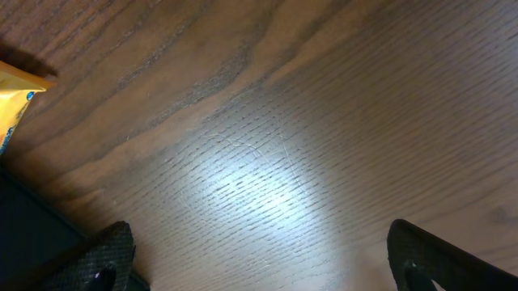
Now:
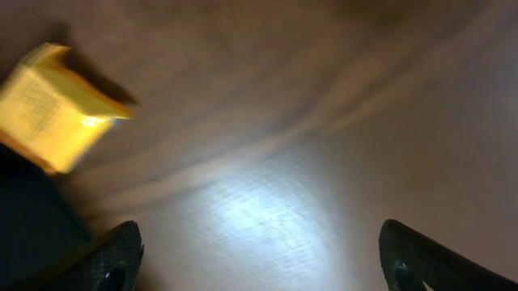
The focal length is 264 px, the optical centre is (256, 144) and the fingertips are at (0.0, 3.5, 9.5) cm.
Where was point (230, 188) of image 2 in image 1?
[177, 155]
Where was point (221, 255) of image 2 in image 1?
[183, 226]
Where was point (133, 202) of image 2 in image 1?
[81, 184]
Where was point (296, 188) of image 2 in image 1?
[247, 148]
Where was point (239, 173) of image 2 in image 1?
[183, 138]
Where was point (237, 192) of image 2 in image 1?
[185, 159]
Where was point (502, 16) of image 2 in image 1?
out of view
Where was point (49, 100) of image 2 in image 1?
out of view
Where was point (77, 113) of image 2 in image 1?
out of view
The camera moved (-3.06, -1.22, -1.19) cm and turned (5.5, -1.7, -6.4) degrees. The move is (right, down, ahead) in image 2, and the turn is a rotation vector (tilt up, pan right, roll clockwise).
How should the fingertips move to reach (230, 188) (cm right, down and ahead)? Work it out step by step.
Same point in image 1: (177, 155)
Lens distortion: small
Without the rotation = (177, 155) rotated by (-5.5, 1.7, 6.4) degrees = (183, 172)
Parallax in x = 183 - 230 = -47 px
Pixels from centre = 183 - 256 = -73 px
Depth = (focal length · move right - pixels from centre · move ahead) / parallax = (264 · (-3.06) - (-73) · (-1.19)) / (-47) = (-807.84 - 86.87) / (-47) = -894.71 / (-47) = 19.0 cm
Right of the camera = (x - centre x) · depth / focal length = (230 - 256) · 19.0 / 264 = -1.9 cm
Down from the camera = (y - centre y) · depth / focal length = (188 - 144) · 19.0 / 264 = 3.2 cm
Offset = (right, down, depth) - fingertips = (-1.9, 3.2, 19.0) - (0.0, 3.5, 9.5) = (-1.9, -0.3, 9.5) cm
If I closed now, would that point be between the fingertips? no
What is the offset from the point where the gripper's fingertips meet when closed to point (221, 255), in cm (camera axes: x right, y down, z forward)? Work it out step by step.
Same point in image 1: (183, 226)
Lens distortion: small
Without the rotation = (183, 226) rotated by (-5.5, 1.7, 6.4) degrees = (179, 245)
Parallax in x = 179 - 221 = -42 px
Pixels from centre = 179 - 256 = -77 px
Depth = (focal length · move right - pixels from centre · move ahead) / parallax = (264 · (-3.06) - (-77) · (-1.19)) / (-42) = (-807.84 - 91.63) / (-42) = -899.47 / (-42) = 21.4 cm
Right of the camera = (x - centre x) · depth / focal length = (221 - 256) · 21.4 / 264 = -2.8 cm
Down from the camera = (y - centre y) · depth / focal length = (255 - 144) · 21.4 / 264 = 9.0 cm
Offset = (right, down, depth) - fingertips = (-2.8, 9.0, 21.4) - (0.0, 3.5, 9.5) = (-2.8, 5.5, 11.9) cm
If I closed now, would that point be between the fingertips? no
